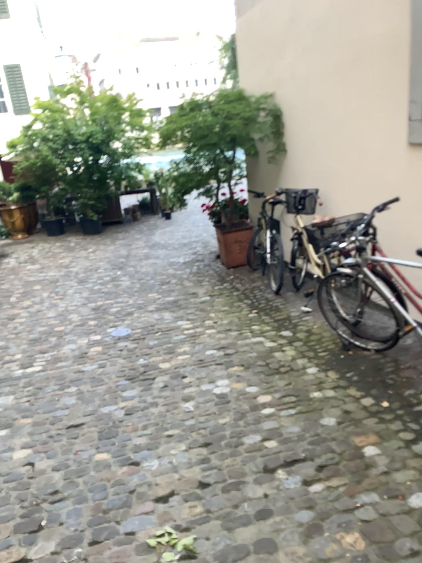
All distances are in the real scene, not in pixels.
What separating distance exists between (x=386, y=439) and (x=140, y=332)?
8.32ft

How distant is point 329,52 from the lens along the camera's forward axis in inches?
162

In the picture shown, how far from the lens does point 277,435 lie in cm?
256

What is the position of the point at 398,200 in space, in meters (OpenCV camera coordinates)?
(1.44, -0.57, 3.52)

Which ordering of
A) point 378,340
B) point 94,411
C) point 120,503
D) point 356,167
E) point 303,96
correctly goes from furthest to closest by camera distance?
point 303,96, point 356,167, point 378,340, point 94,411, point 120,503

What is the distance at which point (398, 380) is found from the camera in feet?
9.82

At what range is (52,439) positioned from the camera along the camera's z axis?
107 inches

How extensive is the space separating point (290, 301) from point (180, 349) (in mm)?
1509

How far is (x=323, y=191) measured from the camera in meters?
4.70

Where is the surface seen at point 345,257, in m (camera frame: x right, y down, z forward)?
(0.96, -0.13, 3.28)

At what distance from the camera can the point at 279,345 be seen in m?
3.80

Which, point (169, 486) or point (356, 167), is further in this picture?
point (356, 167)

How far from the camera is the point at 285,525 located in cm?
194

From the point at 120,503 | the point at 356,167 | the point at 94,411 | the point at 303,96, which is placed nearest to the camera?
the point at 120,503

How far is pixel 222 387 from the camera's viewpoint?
10.4 ft

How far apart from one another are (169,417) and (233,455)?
1.86ft

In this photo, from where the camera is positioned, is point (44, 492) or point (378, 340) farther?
point (378, 340)

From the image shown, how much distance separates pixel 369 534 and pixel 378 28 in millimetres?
3346

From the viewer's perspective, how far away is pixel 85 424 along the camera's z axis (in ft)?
9.37

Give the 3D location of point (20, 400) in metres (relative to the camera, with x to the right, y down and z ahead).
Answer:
(-1.35, 0.88, 3.26)

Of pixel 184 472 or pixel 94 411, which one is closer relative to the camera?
pixel 184 472

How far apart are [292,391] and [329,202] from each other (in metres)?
2.26

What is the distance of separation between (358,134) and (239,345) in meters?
2.04
